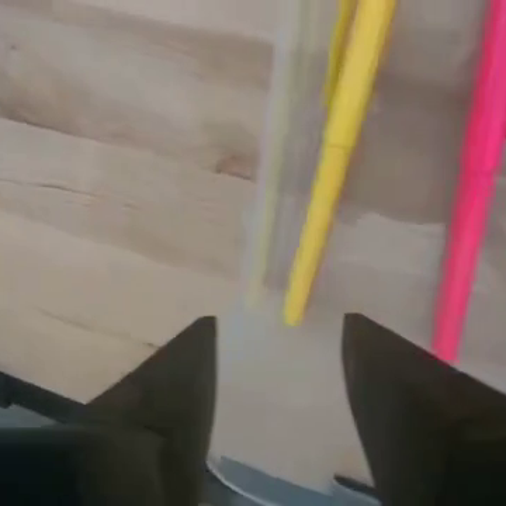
The yellow marker at pixel (373, 21) should sit in the middle of the final image. Adding canvas is not allowed, only trimming: which side, left or right?
left

Suppose the yellow marker at pixel (373, 21) was accidentally set down in the pink marker at pixel (501, 83)'s spot. To return it, should it go left or right in this view?
left

Of the two upright gridlines in a rule-of-thirds overlay, which one, left or right, is more distant from the pink marker at pixel (501, 83)?
left

